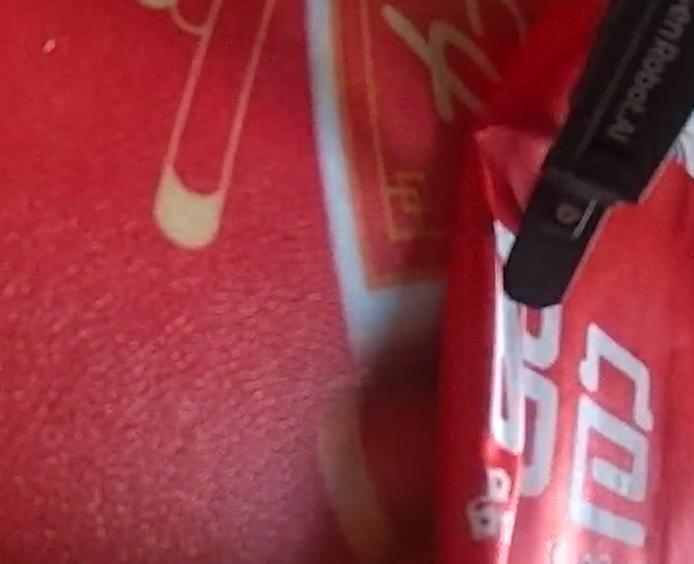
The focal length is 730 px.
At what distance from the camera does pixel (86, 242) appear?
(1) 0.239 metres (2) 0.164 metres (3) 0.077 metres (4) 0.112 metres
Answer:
(4) 0.112 metres
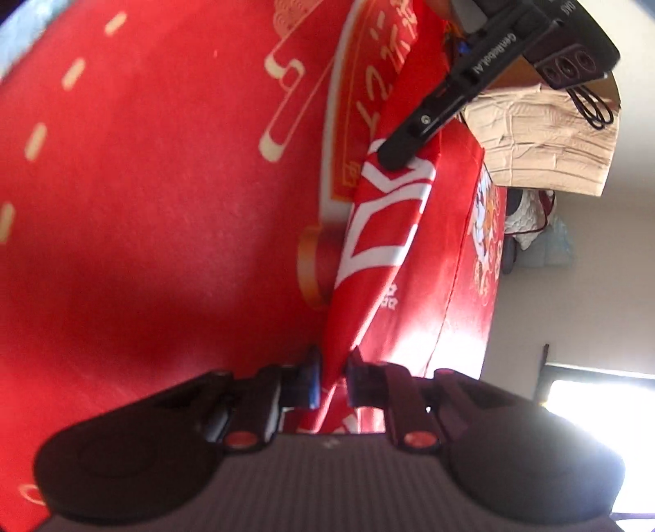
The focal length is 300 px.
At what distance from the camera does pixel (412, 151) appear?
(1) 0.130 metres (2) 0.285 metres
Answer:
(1) 0.130 metres
